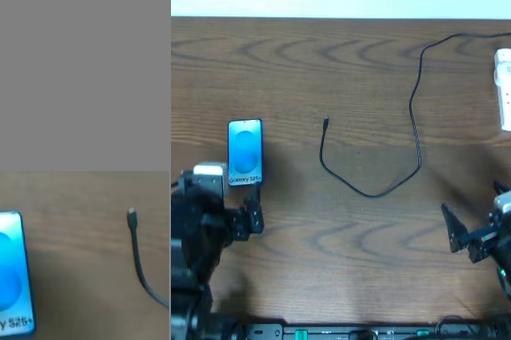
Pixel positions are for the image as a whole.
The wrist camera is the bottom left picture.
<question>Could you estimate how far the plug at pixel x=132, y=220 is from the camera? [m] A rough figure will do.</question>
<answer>0.40 m</answer>
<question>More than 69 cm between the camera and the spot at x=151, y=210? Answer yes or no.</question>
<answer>No</answer>
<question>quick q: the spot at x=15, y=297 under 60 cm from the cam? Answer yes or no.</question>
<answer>Yes</answer>
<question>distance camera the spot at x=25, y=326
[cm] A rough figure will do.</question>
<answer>29 cm</answer>
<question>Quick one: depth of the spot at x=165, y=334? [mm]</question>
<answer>329 mm</answer>
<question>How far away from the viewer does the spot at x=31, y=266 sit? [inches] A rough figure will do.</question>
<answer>13 in</answer>
